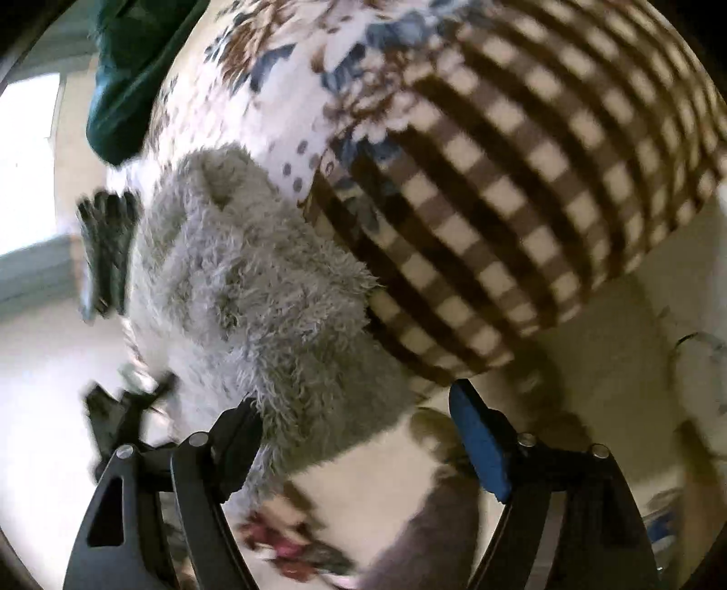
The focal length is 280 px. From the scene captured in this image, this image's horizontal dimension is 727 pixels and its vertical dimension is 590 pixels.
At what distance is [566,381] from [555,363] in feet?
0.15

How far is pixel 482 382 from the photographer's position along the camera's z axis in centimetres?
51.7

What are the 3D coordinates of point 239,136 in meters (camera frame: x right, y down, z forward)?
(-0.118, -0.180, 0.226)

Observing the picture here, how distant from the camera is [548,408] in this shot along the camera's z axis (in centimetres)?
43.9

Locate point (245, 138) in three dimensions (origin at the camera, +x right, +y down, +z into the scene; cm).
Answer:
(-10.8, -17.1, 22.0)

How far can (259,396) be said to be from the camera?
0.320 feet

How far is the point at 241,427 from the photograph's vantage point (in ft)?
0.27

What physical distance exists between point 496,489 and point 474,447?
0.072ft

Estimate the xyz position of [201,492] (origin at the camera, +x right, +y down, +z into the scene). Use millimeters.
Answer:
(-37, 43, 50)

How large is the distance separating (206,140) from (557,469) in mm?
425

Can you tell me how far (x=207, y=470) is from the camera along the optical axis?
0.06 m

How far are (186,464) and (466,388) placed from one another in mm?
95

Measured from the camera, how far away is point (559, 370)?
42.3cm

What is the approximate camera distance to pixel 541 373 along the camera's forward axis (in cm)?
44.4

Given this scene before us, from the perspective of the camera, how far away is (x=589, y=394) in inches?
15.33

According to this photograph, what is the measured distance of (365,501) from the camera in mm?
812
